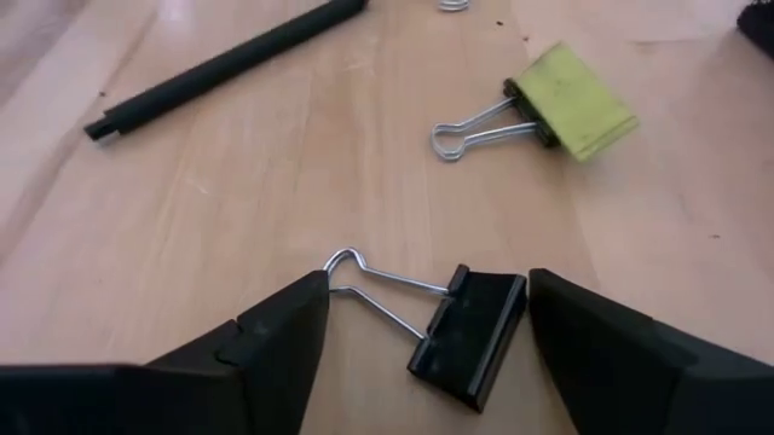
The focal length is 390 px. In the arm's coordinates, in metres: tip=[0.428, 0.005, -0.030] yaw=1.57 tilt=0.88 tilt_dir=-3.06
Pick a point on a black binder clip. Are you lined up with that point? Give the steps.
Black binder clip: pixel (466, 332)
Spot straight below the gripper: (426, 286)
Offset right in the picture ≈ 0.008 m
Offset up in the picture ≈ -0.019 m
Picture right, in the arm's axes = (cos(yaw), sin(yaw)) = (cos(1.57), sin(1.57)) = (0.001, 1.000)
Picture up, in the arm's axes = (-sin(yaw), cos(yaw)) = (-1.000, 0.001)
Move = offset right × picture right + offset up × picture up = 0.008 × (0.001, 1.000) + (-0.019) × (-1.000, 0.001) = (0.019, 0.008) m
New position = tip + move = (0.428, 0.005) + (0.019, 0.008) = (0.447, 0.013) m
Length of the move = √(0.019² + 0.008²) = 0.021 m
Lined up (within 0.02 m)? 0.021 ≥ 0.02, so no
